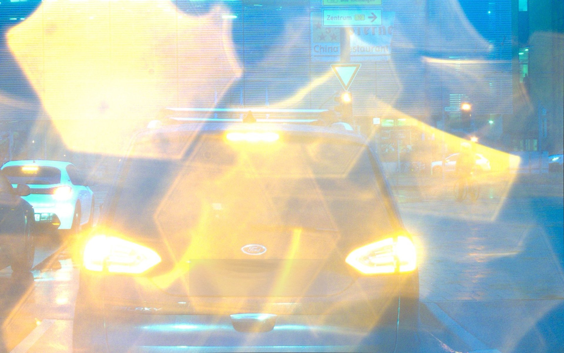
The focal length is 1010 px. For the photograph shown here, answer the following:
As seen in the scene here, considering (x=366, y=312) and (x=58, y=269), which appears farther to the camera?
(x=58, y=269)

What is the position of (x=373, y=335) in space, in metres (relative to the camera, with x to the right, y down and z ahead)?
(0.43, 0.74, 4.64)

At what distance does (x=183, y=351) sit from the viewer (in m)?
4.60

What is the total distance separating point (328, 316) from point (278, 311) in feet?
0.79

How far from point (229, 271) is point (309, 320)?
43 centimetres

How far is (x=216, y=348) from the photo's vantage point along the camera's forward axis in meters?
4.65

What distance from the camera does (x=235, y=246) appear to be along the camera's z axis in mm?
4742

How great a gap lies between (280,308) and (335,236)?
0.42 meters

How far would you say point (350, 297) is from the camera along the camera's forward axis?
4.77 meters

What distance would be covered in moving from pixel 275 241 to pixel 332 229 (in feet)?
0.90

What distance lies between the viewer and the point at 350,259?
4.70 meters

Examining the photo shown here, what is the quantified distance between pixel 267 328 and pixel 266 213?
53 cm

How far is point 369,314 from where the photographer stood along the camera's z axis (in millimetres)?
4668

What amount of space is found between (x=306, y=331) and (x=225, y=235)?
0.58 m

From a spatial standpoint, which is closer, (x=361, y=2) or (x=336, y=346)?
(x=336, y=346)

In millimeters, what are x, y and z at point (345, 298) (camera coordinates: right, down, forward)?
(304, 573, 4647)

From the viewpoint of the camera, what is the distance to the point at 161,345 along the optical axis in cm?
470

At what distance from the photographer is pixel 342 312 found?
15.4 ft

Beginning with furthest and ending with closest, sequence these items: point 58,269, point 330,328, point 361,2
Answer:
1. point 361,2
2. point 58,269
3. point 330,328

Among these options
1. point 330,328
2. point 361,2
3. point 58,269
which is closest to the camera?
point 330,328

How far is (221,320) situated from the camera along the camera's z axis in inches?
182

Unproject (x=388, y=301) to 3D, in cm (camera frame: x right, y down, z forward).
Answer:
(51, 60, 474)

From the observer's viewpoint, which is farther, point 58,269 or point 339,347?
point 58,269
